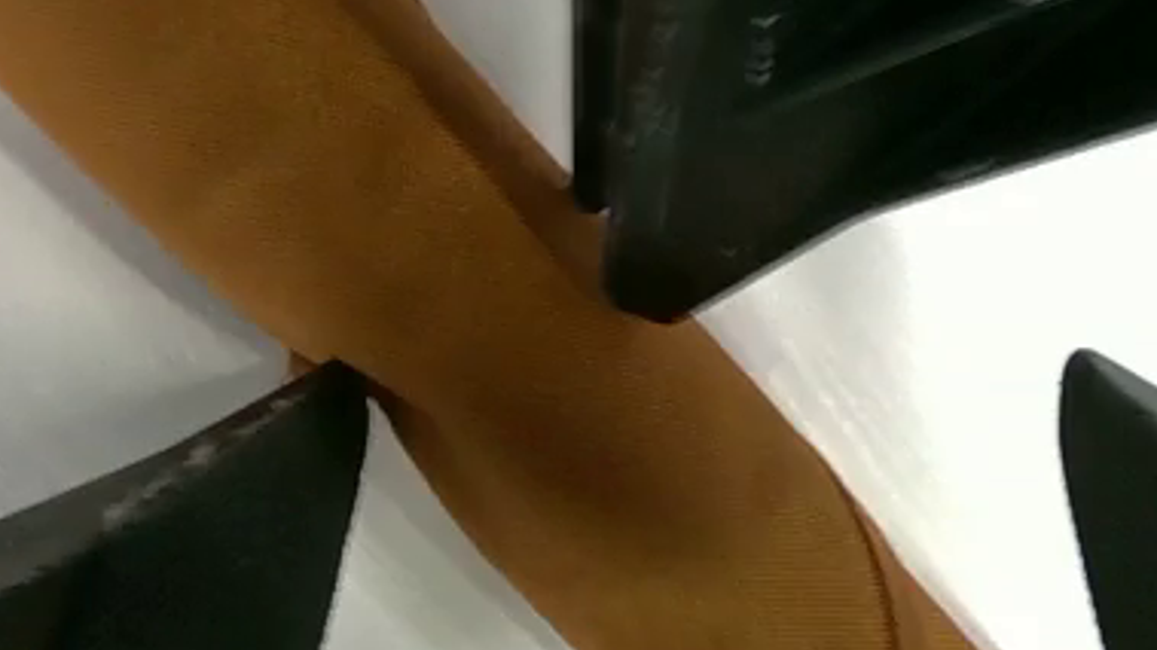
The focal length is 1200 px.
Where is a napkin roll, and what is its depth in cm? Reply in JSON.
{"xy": [331, 105], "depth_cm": 12.9}
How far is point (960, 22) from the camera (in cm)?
10.0
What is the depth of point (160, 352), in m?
0.146
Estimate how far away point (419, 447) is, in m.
0.144
